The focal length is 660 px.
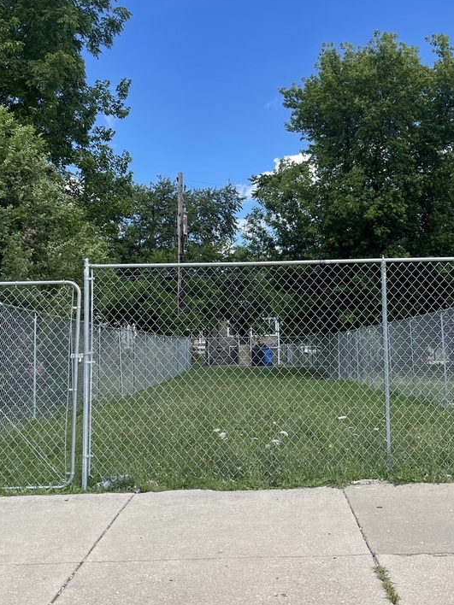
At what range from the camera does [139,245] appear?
55.6 m

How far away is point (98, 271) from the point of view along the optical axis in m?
14.8

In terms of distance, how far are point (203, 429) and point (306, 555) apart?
470 centimetres

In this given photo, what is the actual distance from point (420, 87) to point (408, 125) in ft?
4.89

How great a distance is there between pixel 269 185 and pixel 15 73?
1378cm

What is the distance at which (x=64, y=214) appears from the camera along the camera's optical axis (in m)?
11.3

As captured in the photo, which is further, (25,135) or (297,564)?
(25,135)

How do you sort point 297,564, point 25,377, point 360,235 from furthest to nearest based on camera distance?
point 360,235 > point 25,377 > point 297,564

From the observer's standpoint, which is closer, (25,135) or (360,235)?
(25,135)

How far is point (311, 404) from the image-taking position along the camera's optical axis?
37.8 ft

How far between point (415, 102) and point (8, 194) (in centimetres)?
1906

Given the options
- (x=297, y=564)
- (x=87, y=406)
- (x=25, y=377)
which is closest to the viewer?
(x=297, y=564)

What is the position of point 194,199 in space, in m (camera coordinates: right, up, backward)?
(-3.00, 9.58, -60.72)

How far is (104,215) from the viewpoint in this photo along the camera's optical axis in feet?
70.2

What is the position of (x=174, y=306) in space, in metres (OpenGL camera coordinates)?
(-1.19, -0.08, -15.21)

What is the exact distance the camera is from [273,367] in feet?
34.8

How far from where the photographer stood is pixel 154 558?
4190 mm

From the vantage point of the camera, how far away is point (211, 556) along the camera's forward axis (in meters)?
4.19

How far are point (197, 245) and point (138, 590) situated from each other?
2184 inches

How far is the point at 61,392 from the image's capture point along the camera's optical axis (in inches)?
451

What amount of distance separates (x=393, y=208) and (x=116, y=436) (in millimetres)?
17939

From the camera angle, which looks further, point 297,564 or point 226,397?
point 226,397

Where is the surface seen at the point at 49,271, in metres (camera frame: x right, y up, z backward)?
(-2.94, 0.53, -10.99)
